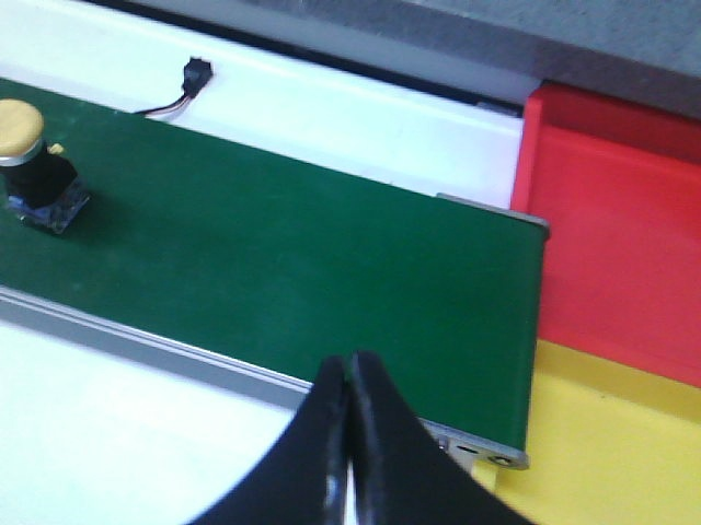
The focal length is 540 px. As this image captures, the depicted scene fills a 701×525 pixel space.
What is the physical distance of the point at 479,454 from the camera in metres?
0.296

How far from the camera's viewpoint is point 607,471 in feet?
1.145

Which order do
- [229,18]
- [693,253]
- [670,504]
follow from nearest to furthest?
[670,504] → [693,253] → [229,18]

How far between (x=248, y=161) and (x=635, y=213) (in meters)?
0.325

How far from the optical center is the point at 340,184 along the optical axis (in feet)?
1.192

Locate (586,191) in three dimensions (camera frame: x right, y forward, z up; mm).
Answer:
(205, 466, 50)

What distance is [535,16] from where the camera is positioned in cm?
43.6

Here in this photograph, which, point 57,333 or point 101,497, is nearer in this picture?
point 101,497

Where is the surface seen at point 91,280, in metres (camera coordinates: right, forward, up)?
(-0.148, 0.314, -0.018)

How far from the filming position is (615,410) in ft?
1.211

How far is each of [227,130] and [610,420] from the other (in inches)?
14.59

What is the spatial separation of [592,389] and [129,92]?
446 mm

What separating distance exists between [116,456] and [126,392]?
0.040m

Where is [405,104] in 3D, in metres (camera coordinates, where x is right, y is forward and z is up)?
(0.055, 0.505, 0.136)

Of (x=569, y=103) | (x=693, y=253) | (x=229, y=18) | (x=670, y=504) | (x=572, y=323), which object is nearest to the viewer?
(x=670, y=504)

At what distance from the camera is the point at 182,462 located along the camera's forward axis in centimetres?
33.4

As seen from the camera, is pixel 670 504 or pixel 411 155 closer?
pixel 670 504

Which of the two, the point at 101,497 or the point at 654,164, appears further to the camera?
the point at 654,164

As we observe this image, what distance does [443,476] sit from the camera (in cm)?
7.0

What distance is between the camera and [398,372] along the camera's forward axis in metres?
0.302

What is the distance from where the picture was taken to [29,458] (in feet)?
1.074

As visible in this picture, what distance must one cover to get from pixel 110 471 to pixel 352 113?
0.341 metres

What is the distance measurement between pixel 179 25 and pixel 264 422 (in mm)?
395
